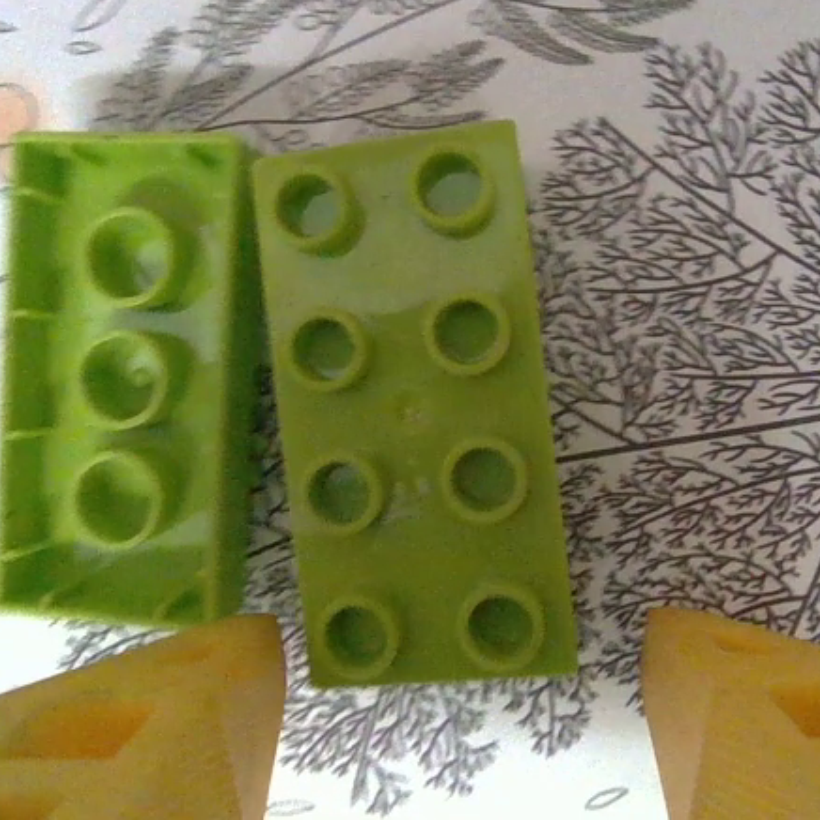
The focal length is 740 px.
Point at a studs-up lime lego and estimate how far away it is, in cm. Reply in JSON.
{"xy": [397, 254], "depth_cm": 8.5}
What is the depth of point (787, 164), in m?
0.097
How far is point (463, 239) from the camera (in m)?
0.084
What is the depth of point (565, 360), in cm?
10.1
